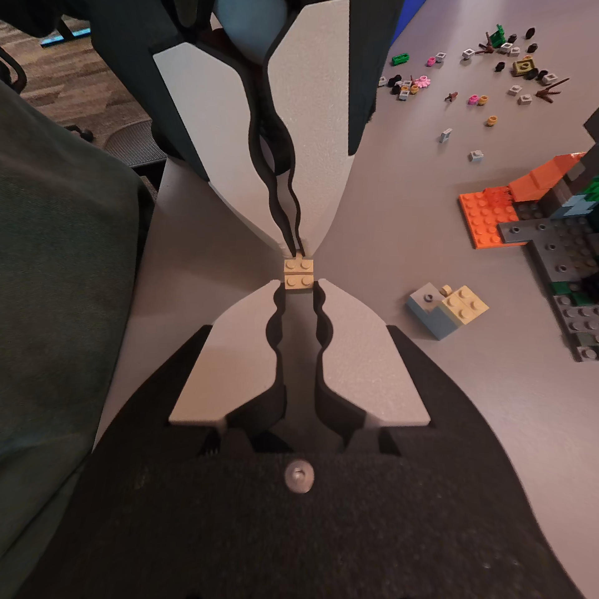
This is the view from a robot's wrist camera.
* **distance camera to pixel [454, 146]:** 9 in
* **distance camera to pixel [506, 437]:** 5 in
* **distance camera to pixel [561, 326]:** 6 in
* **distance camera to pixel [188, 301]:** 8 in
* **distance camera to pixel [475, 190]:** 8 in
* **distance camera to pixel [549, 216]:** 7 in
